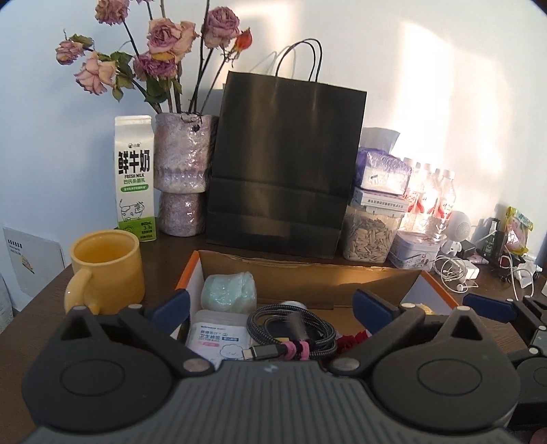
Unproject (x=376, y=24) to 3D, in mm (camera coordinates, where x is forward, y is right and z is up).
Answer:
(413, 242, 471)

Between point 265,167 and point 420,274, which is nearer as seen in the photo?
point 420,274

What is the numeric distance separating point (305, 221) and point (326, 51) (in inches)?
14.79

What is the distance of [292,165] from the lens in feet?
1.443

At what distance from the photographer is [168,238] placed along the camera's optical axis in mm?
472

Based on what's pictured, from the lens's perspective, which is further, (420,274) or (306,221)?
(306,221)

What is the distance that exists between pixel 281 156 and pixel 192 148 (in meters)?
0.157

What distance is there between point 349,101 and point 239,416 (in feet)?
1.487

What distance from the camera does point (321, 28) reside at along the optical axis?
0.426 metres

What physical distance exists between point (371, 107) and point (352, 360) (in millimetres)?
564

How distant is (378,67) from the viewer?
1.495ft

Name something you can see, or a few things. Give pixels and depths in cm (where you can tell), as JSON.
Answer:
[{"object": "black paper bag", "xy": [284, 164], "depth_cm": 44.0}, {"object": "milk carton", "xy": [135, 178], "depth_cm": 38.9}, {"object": "coiled braided cable", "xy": [294, 330]}, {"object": "seed jar", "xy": [371, 236], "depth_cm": 47.0}, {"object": "orange-rimmed cardboard box", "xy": [308, 278], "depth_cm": 32.2}, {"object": "yellow mug", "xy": [106, 270], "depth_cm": 23.3}]

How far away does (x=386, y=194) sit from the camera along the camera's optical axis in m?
0.430

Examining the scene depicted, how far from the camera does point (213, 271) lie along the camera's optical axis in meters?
0.309

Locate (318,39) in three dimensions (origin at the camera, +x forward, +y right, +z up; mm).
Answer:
(437, 101, 411)

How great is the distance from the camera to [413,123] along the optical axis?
0.500 m

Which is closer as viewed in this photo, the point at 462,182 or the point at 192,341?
the point at 192,341

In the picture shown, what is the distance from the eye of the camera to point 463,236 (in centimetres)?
53.2
